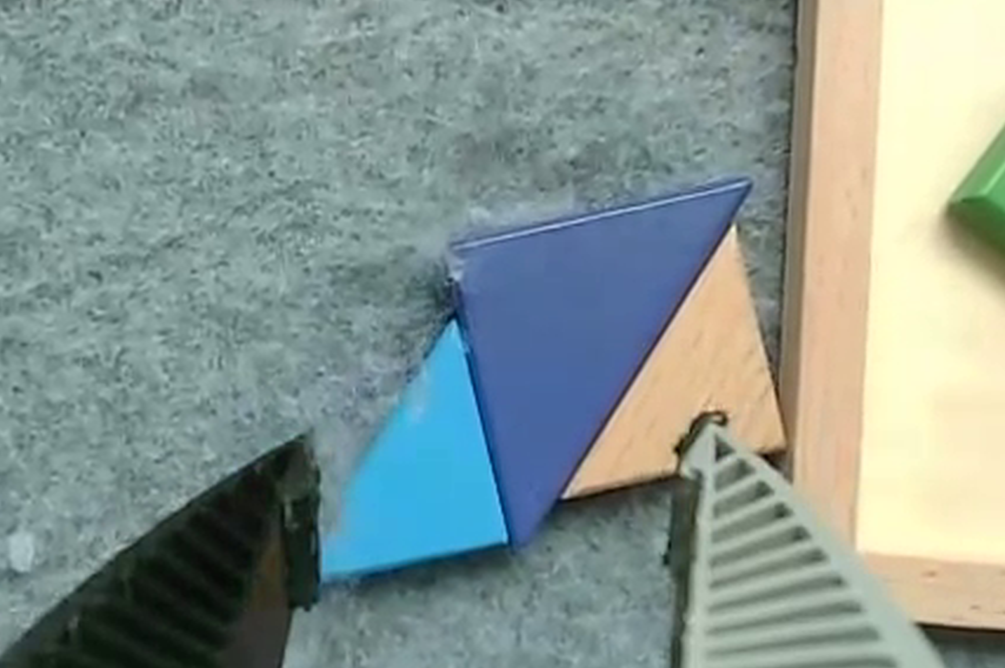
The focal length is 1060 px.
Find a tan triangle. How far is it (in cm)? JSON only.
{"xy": [688, 393], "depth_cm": 15.8}
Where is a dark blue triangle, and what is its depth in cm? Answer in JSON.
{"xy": [577, 314], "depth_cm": 15.8}
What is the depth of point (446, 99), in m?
0.170
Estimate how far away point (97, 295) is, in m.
0.170
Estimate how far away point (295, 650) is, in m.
0.166
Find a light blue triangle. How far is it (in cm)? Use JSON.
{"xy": [424, 478], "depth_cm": 15.8}
